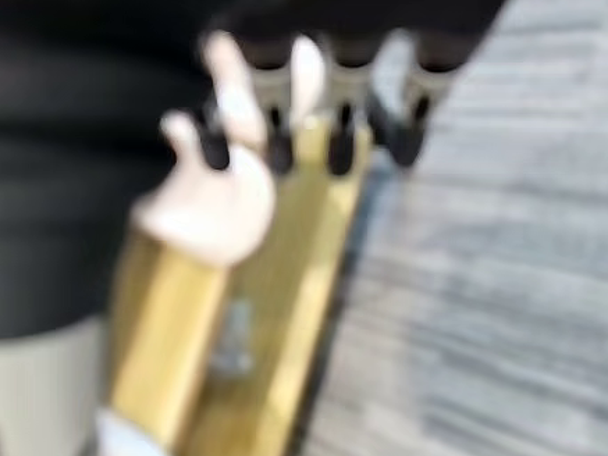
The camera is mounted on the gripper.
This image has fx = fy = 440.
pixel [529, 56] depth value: 58.5 centimetres
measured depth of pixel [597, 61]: 53.6 centimetres
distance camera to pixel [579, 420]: 45.8 centimetres
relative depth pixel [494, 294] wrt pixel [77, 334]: 43.9 centimetres
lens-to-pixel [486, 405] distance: 50.8 centimetres
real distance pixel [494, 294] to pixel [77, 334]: 52.5 centimetres
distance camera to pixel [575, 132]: 53.0 centimetres
